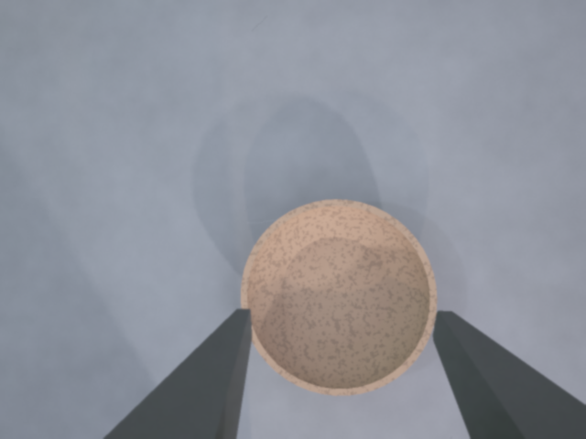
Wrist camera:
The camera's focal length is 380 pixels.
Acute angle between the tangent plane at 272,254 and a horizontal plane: 46 deg
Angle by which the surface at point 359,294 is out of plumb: 90 deg
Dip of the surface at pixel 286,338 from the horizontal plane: 40 deg
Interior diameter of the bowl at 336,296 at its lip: 11 cm
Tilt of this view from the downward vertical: 6 deg
